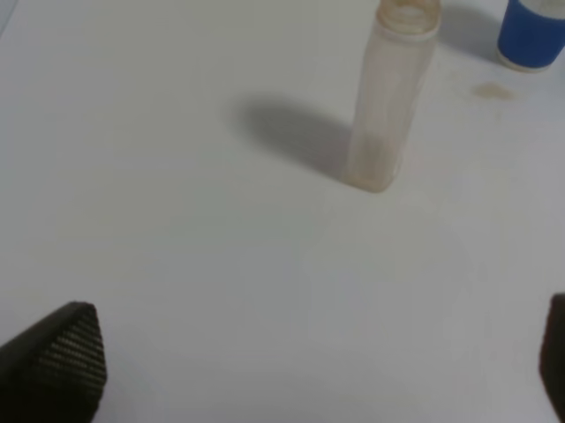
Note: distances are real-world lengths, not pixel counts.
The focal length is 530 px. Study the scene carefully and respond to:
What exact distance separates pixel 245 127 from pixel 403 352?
242 millimetres

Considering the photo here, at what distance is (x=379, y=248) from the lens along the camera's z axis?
40.8cm

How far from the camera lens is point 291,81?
1.737 feet

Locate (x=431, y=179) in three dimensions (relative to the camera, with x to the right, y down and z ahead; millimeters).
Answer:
(122, -30, 457)

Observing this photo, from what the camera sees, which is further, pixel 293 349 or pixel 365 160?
pixel 365 160

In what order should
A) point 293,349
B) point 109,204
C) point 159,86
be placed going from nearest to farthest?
point 293,349
point 109,204
point 159,86

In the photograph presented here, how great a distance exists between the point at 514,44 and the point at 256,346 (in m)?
0.396

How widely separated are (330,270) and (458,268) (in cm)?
9.6

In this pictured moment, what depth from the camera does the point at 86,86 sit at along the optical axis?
50.6cm

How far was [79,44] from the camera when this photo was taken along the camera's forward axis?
546mm

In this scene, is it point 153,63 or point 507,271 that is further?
point 153,63

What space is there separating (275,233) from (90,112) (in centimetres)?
21.2

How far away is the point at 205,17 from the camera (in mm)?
590

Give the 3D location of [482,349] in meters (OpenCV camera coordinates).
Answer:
(0.130, 0.090, 0.361)

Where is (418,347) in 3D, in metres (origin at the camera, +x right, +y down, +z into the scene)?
(0.088, 0.089, 0.359)

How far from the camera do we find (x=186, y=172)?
445 millimetres

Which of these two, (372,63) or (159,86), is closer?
(372,63)

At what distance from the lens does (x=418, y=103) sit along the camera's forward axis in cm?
51.9

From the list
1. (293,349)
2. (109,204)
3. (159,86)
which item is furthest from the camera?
(159,86)

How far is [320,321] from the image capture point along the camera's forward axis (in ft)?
1.202

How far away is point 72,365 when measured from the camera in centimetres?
11.1

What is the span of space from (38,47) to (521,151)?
18.69 inches

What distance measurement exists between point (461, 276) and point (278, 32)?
1.097 ft
